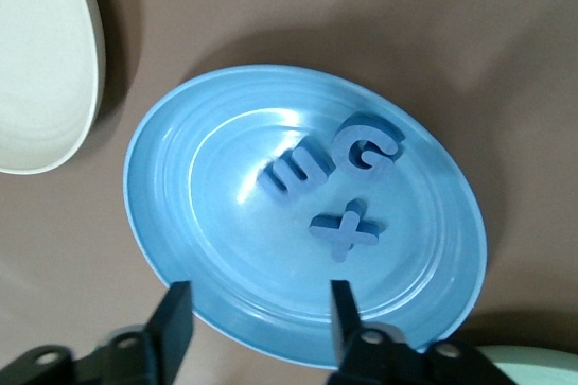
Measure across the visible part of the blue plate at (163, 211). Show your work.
True span ≈ 19.1 cm
Edges: (135, 132), (474, 302)
Apparent span = √((474 - 135)² + (302 - 132)²) = 379 px
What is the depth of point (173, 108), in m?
0.21
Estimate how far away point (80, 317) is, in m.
0.38
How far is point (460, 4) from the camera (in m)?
0.17
